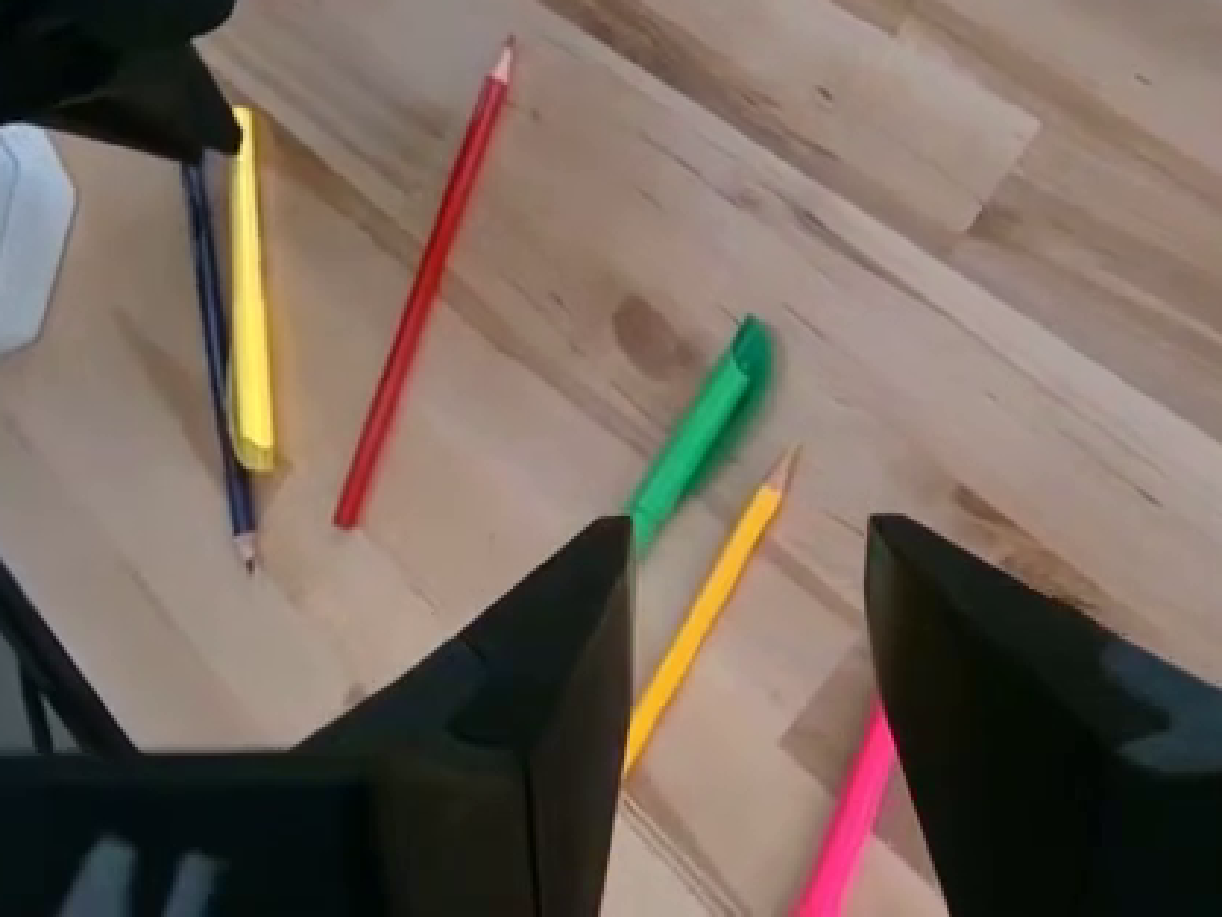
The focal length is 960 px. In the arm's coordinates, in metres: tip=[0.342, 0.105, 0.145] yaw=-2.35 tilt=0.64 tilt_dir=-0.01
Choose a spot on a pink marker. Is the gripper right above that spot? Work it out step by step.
Pink marker: pixel (845, 830)
Spot straight below the gripper: (982, 512)
Gap right in the image ≈ -0.035 m
Gap up in the image ≈ -0.084 m
Image right, in the arm's axes = (cos(yaw), sin(yaw)) = (cos(-2.35), sin(-2.35)) = (-0.703, -0.711)
Image up, in the arm's axes = (-sin(yaw), cos(yaw)) = (0.711, -0.703)
Move = gap right × image right + gap up × image up = -0.035 × (-0.703, -0.711) + (-0.084) × (0.711, -0.703) = (-0.035, 0.084) m
Target = tip + move = (0.342, 0.105) + (-0.035, 0.084) = (0.307, 0.189) m
Length of the move = √((-0.035)² + 0.084²) = 0.091 m
Lined up (within 0.02 m)? 0.091 ≥ 0.02, so no
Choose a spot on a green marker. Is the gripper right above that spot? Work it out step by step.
Green marker: pixel (701, 426)
Spot straight below the gripper: (982, 512)
Gap right in the image ≈ -0.073 m
Gap up in the image ≈ 0.023 m
Image right, in the arm's axes = (cos(yaw), sin(yaw)) = (cos(-2.35), sin(-2.35)) = (-0.703, -0.711)
Image up, in the arm's axes = (-sin(yaw), cos(yaw)) = (0.711, -0.703)
Move = gap right × image right + gap up × image up = -0.073 × (-0.703, -0.711) + 0.023 × (0.711, -0.703) = (0.068, 0.036) m
Target = tip + move = (0.342, 0.105) + (0.068, 0.036) = (0.410, 0.141) m
Length of the move = √(0.068² + 0.036²) = 0.077 m
Lined up (within 0.02 m)? 0.077 ≥ 0.02, so no
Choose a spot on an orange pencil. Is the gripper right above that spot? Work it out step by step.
Orange pencil: pixel (710, 593)
Spot straight below the gripper: (982, 512)
Gap right in the image ≈ -0.073 m
Gap up in the image ≈ -0.024 m
Image right, in the arm's axes = (cos(yaw), sin(yaw)) = (cos(-2.35), sin(-2.35)) = (-0.703, -0.711)
Image up, in the arm's axes = (-sin(yaw), cos(yaw)) = (0.711, -0.703)
Move = gap right × image right + gap up × image up = -0.073 × (-0.703, -0.711) + (-0.024) × (0.711, -0.703) = (0.034, 0.069) m
Target = tip + move = (0.342, 0.105) + (0.034, 0.069) = (0.376, 0.174) m
Length of the move = √(0.034² + 0.069²) = 0.077 m
Lined up (within 0.02 m)? 0.077 ≥ 0.02, so no
